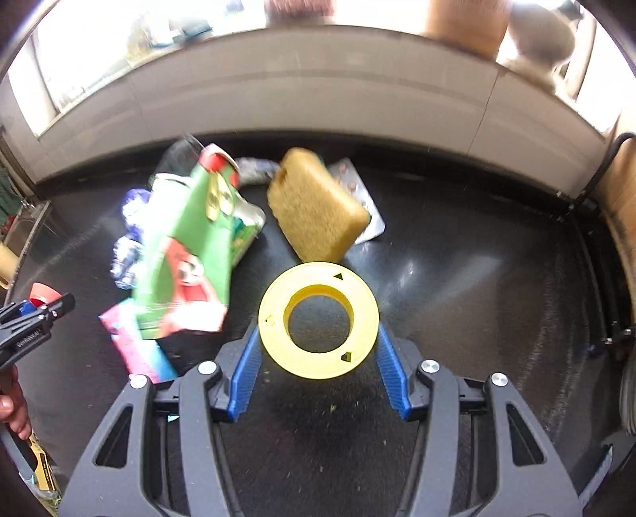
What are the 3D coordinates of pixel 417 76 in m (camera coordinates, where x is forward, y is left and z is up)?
(0.169, -0.094, 0.176)

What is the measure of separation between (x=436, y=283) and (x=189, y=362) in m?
0.222

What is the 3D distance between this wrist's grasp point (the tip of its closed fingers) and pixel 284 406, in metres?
0.079

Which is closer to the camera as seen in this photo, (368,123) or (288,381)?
(288,381)

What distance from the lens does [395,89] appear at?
188 millimetres

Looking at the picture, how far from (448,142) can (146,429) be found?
0.326 m

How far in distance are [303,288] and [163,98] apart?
0.300 meters

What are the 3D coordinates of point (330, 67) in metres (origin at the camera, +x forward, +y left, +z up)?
(0.179, -0.011, 0.185)

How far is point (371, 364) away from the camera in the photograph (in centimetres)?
16.8

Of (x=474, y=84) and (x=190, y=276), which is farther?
(x=474, y=84)

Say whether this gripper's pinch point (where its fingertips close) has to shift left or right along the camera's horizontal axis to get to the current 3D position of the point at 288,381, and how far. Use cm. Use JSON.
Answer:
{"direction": "left", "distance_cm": 2.4}

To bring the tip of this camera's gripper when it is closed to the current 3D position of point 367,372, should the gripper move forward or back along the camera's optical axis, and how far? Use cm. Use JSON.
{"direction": "forward", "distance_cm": 3.6}

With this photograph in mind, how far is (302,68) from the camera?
183 millimetres

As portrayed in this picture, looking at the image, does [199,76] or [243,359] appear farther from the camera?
[199,76]

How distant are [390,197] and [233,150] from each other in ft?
0.635

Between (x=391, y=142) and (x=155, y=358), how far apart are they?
30.1 cm

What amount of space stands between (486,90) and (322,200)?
0.211 metres

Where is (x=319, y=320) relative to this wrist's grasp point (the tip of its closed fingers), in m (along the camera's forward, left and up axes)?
(0.056, 0.001, -0.010)

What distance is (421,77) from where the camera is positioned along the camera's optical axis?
169 millimetres

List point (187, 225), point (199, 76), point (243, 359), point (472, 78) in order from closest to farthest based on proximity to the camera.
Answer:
point (243, 359) → point (187, 225) → point (472, 78) → point (199, 76)

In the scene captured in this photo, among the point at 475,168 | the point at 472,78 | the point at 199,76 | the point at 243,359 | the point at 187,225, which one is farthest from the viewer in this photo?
the point at 475,168

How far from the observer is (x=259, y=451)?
0.442 ft

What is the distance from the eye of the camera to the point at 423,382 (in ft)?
0.235

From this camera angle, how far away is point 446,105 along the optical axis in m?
0.188

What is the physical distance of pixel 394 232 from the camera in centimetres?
22.5

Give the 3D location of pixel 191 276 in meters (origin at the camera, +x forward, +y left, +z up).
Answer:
(0.120, 0.070, -0.009)

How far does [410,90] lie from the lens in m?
0.185
